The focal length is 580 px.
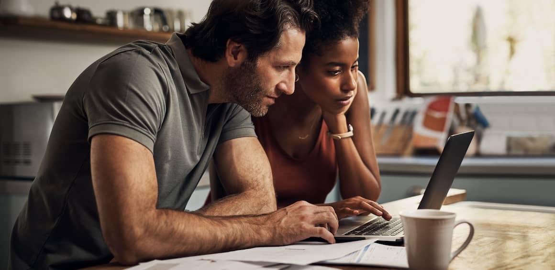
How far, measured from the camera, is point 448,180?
1372 mm

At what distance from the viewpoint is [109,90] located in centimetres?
115

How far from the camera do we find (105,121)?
110 cm

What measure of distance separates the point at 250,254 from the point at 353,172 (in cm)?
88

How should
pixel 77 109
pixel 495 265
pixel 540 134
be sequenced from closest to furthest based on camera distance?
pixel 495 265 → pixel 77 109 → pixel 540 134

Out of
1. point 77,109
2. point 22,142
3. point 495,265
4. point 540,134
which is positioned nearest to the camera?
point 495,265

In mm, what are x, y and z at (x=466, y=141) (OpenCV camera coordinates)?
(449, 15, 1386)

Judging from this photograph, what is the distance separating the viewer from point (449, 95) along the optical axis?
11.7 feet

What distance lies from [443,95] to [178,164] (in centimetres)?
254

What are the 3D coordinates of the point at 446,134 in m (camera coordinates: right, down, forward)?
(0.97, 0.00, 3.37)

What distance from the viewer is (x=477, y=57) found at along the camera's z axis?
11.4 feet

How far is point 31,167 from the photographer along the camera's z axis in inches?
103

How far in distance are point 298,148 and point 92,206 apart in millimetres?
804

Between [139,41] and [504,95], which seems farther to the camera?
[504,95]

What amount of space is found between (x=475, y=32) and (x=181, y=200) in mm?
2566

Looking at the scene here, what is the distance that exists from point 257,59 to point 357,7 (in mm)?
508

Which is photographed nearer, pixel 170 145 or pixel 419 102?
pixel 170 145

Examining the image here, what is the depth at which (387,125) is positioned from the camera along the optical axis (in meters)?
3.56

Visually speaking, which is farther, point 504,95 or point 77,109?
point 504,95

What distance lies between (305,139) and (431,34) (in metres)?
2.03

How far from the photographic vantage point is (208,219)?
1172 mm

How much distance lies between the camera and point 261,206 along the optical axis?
1.50 metres

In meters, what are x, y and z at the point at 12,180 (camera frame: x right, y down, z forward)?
(-1.22, 0.21, 2.68)
